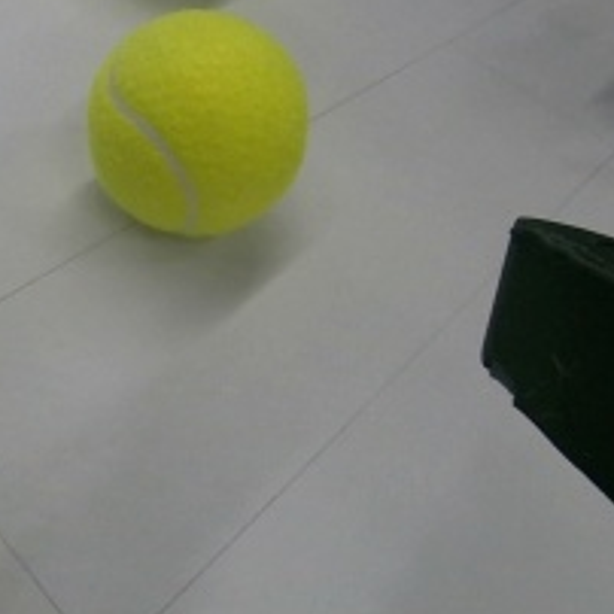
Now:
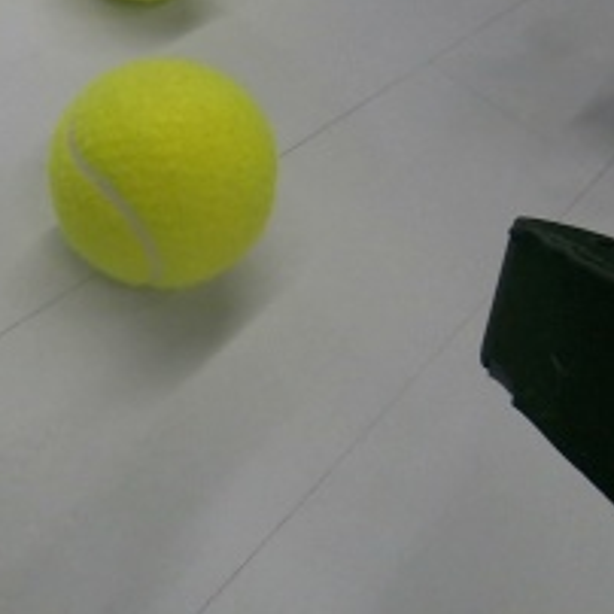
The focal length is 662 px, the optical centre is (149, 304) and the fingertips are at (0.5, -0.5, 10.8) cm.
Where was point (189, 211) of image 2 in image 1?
[227, 150]
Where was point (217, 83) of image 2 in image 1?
[252, 31]
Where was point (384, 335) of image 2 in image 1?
[409, 290]
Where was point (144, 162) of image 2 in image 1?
[184, 102]
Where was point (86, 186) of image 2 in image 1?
[126, 128]
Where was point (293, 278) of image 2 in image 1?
[321, 233]
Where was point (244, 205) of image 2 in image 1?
[279, 147]
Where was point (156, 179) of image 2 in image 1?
[196, 119]
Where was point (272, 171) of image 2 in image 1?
[304, 121]
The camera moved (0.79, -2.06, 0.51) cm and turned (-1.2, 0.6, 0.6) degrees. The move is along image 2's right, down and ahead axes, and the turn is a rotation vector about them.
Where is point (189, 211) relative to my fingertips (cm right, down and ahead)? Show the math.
Match in image 1: (227, 150)
Lens distortion: small
Without the rotation = (227, 150) rotated by (1.2, -0.6, -0.6) degrees = (219, 135)
Shift in y = 135 - 211 = -76 px
Pixels from centre = 135 - 304 = -169 px
Depth = (focal length · move down - pixels from centre · move ahead) / shift = (662 · (-2.06) - (-169) · 0.51) / (-76) = (-1363.72 - (-86.19)) / (-76) = -1277.53 / (-76) = 16.8 cm
Right of the camera = (x - centre x) · depth / focal length = (189 - 149) · 16.8 / 662 = 1.0 cm
Down from the camera = (y - centre y) · depth / focal length = (211 - 304) · 16.8 / 662 = -2.4 cm
From the fingertips = (right, down, depth) - fingertips = (1.0, -2.4, 16.8) - (0.5, -0.5, 10.8) = (0.5, -1.9, 6.0) cm
If I closed now, would that point be between the fingertips? no
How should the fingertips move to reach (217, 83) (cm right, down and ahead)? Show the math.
Match in image 1: (252, 31)
Lens distortion: small
Without the rotation = (252, 31) rotated by (1.2, -0.6, -0.6) degrees = (243, 14)
Shift in y = 14 - 83 = -69 px
Pixels from centre = 14 - 304 = -290 px
Depth = (focal length · move down - pixels from centre · move ahead) / shift = (662 · (-2.06) - (-290) · 0.51) / (-69) = (-1363.72 - (-147.9)) / (-69) = -1215.82 / (-69) = 17.6 cm
Right of the camera = (x - centre x) · depth / focal length = (217 - 149) · 17.6 / 662 = 1.8 cm
Down from the camera = (y - centre y) · depth / focal length = (83 - 304) · 17.6 / 662 = -5.9 cm
From the fingertips = (right, down, depth) - fingertips = (1.8, -5.9, 17.6) - (0.5, -0.5, 10.8) = (1.3, -5.4, 6.8) cm
If I closed now, would that point be between the fingertips? no
